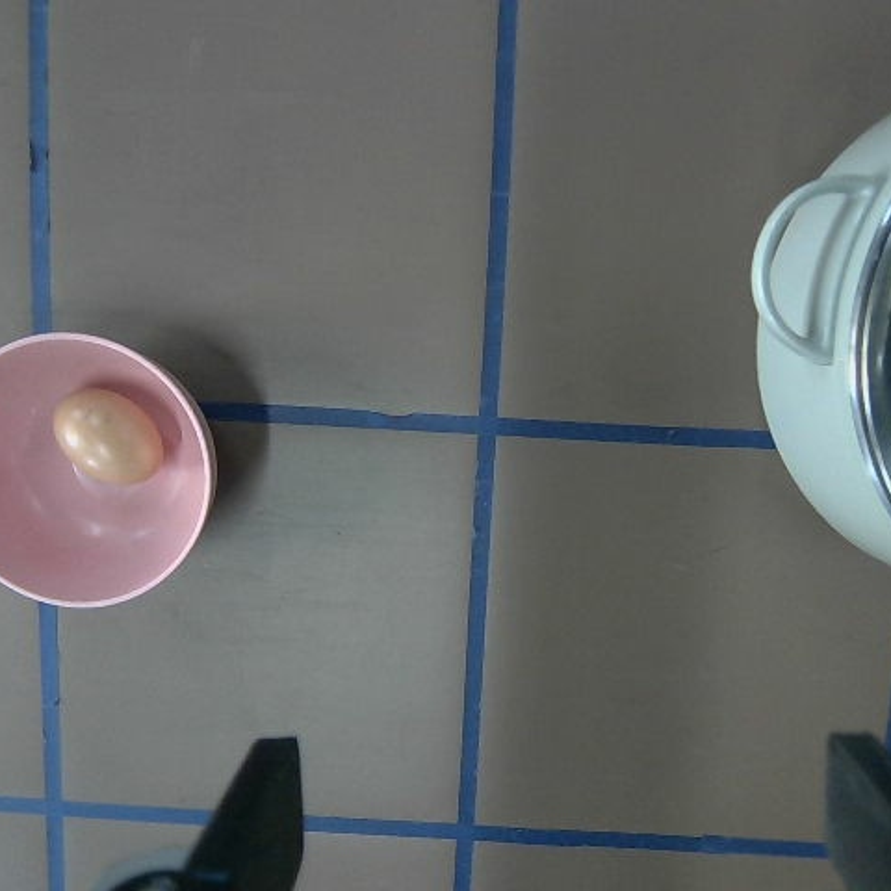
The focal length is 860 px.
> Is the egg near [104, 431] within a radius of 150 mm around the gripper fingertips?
No.
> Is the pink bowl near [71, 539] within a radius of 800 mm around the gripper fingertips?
Yes.
